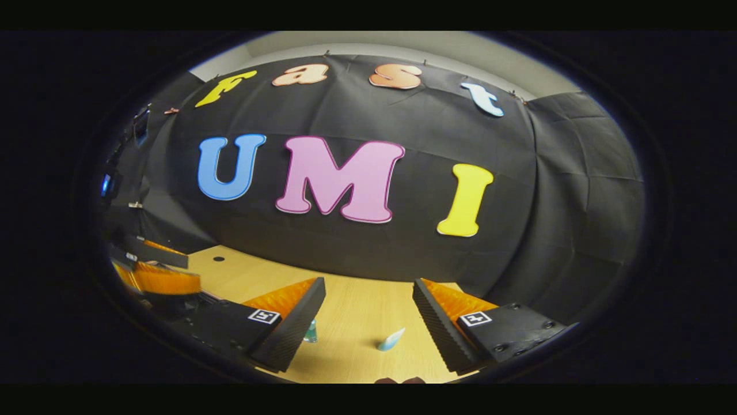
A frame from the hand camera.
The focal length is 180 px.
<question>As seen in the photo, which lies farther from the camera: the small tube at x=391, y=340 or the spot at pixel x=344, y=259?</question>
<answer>The spot at pixel x=344, y=259.</answer>
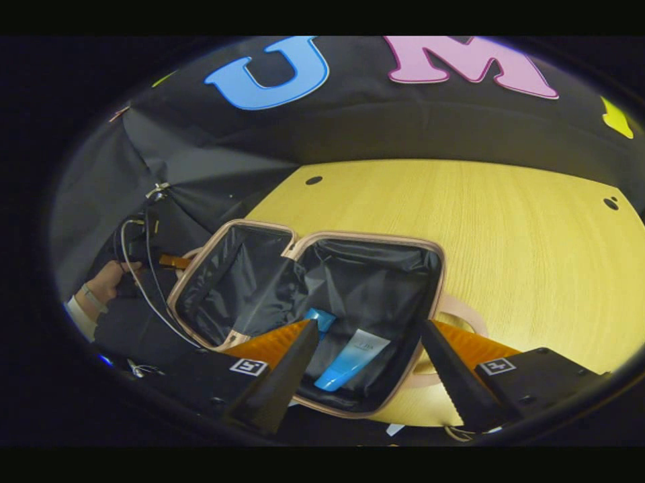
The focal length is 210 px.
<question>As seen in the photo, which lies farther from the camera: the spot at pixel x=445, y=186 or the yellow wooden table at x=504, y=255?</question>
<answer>The spot at pixel x=445, y=186.</answer>
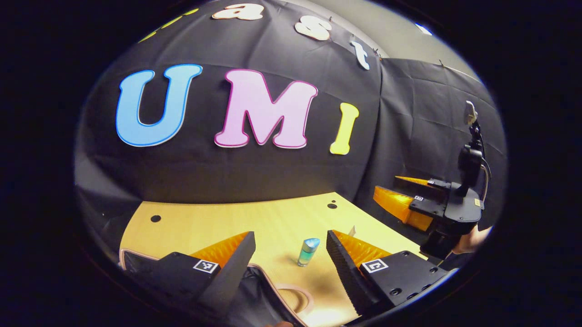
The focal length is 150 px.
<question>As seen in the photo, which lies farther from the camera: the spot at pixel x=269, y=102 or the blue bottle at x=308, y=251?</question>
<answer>The spot at pixel x=269, y=102.</answer>
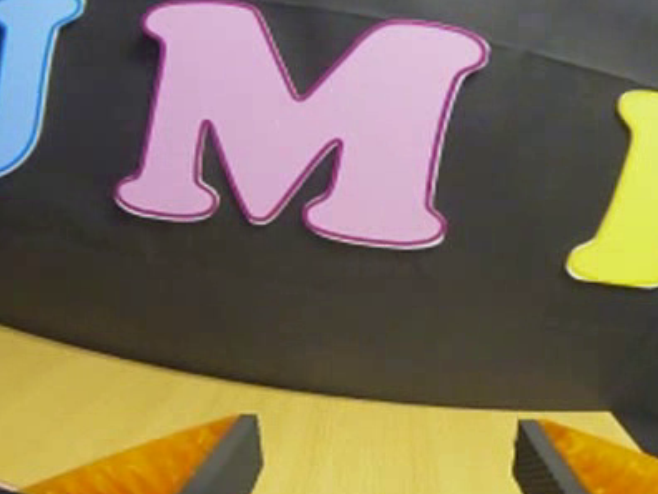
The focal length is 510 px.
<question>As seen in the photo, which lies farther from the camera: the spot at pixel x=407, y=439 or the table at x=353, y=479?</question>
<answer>The spot at pixel x=407, y=439.</answer>
